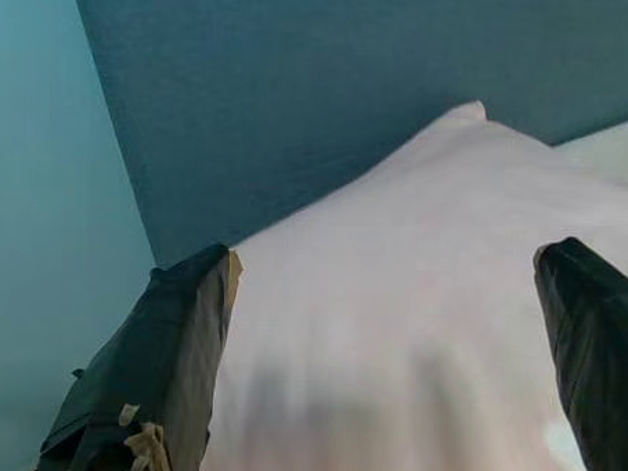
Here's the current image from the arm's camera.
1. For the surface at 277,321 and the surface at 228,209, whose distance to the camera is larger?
The surface at 228,209.
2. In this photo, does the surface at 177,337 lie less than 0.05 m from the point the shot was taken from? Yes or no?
No.
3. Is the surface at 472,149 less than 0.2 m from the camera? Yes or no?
No.
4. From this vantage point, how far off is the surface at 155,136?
0.432 m.
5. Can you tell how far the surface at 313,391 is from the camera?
0.277 m.
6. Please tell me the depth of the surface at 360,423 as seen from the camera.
0.259 m.
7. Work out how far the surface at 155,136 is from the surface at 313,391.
0.248 m.
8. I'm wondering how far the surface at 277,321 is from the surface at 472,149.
0.210 m.
